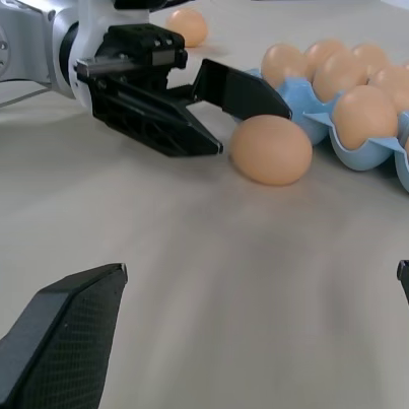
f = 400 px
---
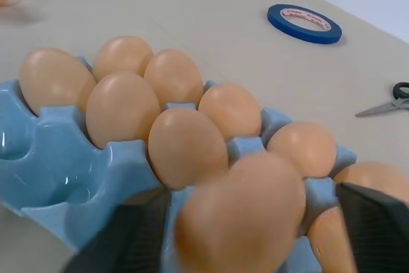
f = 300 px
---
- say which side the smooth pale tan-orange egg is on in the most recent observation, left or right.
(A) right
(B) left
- (B) left
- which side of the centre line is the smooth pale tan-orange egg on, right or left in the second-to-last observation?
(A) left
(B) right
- (B) right
